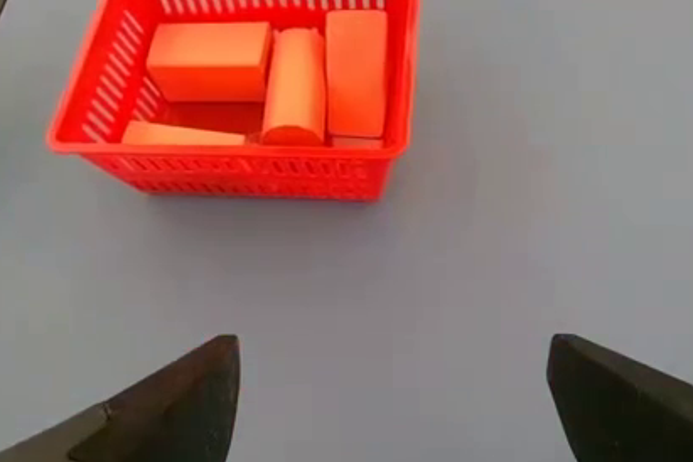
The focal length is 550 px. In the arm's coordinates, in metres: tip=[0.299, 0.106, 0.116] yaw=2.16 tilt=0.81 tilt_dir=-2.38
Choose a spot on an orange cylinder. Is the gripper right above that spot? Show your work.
Orange cylinder: pixel (295, 80)
Spot straight below the gripper: (421, 433)
Offset right in the picture ~ -0.047 m
Offset up in the picture ~ 0.151 m
Picture right, in the arm's axes = (cos(yaw), sin(yaw)) = (cos(2.16), sin(2.16)) = (-0.556, 0.831)
Picture up, in the arm's axes = (-sin(yaw), cos(yaw)) = (-0.831, -0.556)
Move = offset right * picture right + offset up * picture up = -0.047 * (-0.556, 0.831) + 0.151 * (-0.831, -0.556) = (-0.099, -0.123) m
Target = tip + move = (0.299, 0.106) + (-0.099, -0.123) = (0.200, -0.017) m
Distance to move = sqrt((-0.099)**2 + (-0.123)**2) = 0.158 m
Lined up (within 0.02 m)? 0.158 >= 0.02, so no
